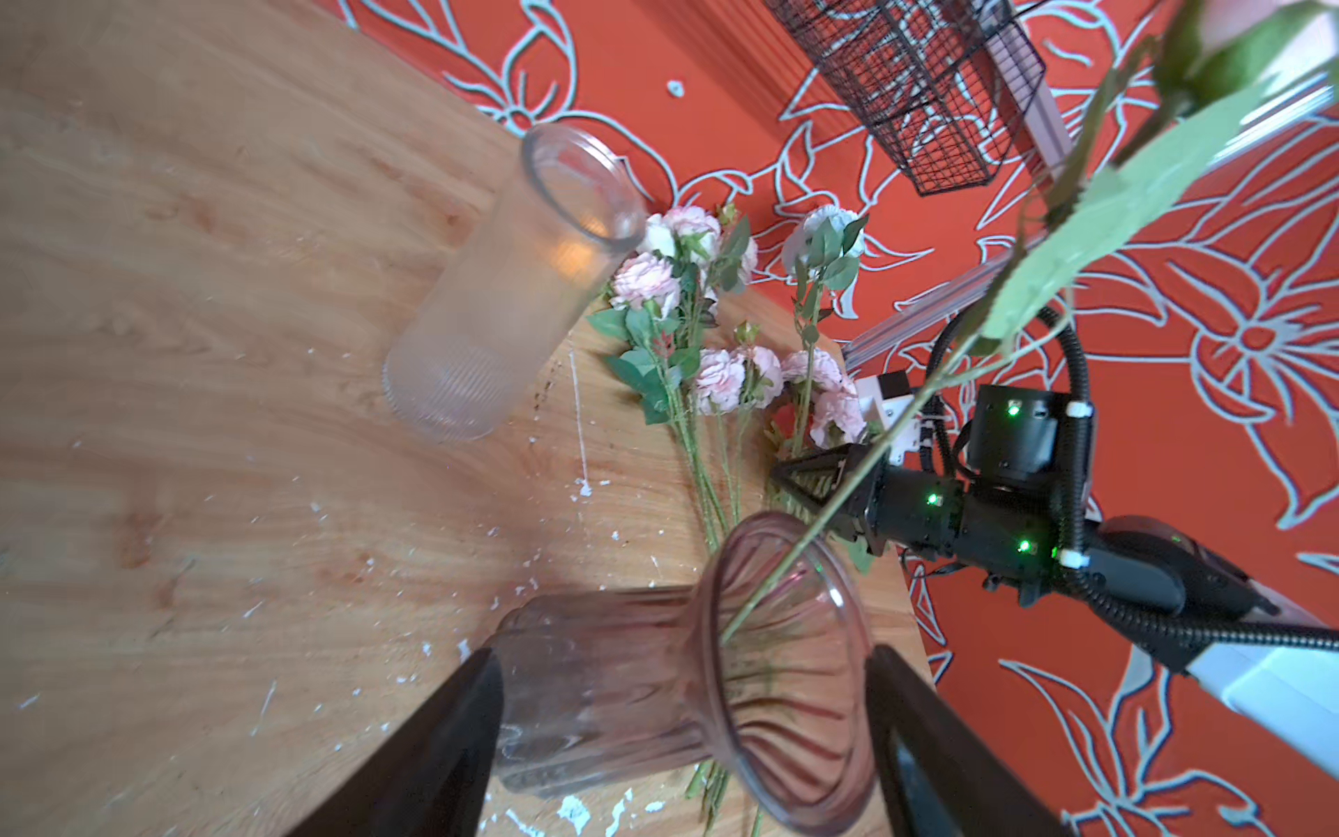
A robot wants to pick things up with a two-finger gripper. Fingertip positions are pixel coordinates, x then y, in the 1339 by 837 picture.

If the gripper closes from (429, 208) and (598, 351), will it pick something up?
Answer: No

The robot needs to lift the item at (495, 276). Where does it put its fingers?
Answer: [[475, 165], [623, 294]]

